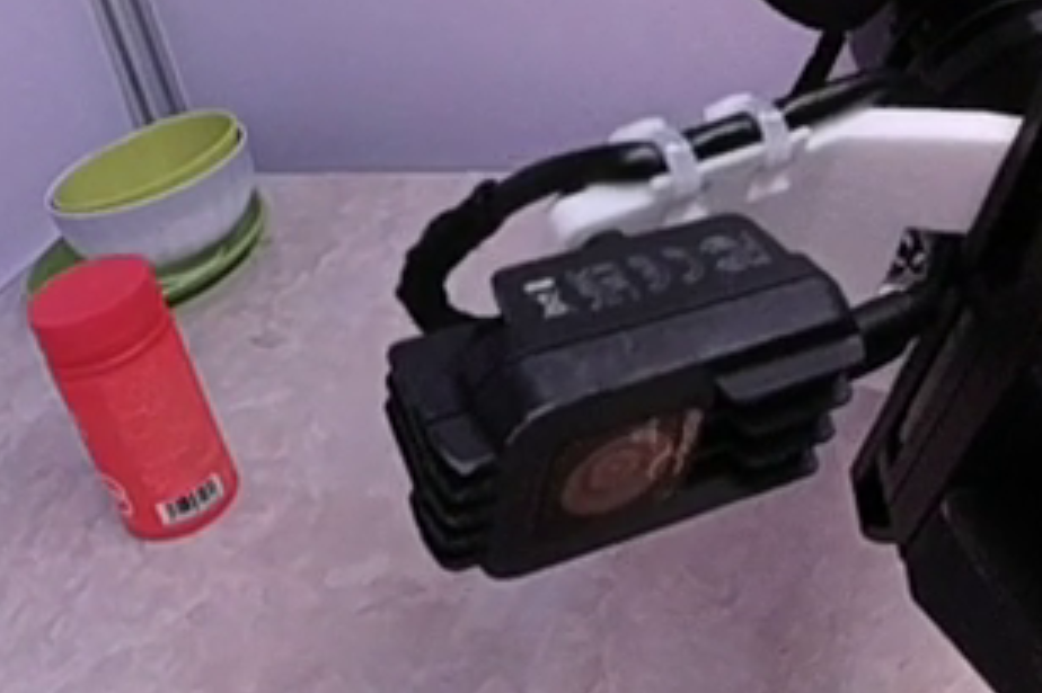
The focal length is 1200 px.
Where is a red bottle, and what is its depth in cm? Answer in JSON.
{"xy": [109, 339], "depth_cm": 43.1}
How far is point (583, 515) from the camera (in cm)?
14.1
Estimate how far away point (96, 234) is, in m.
0.621
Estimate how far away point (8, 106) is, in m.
0.774
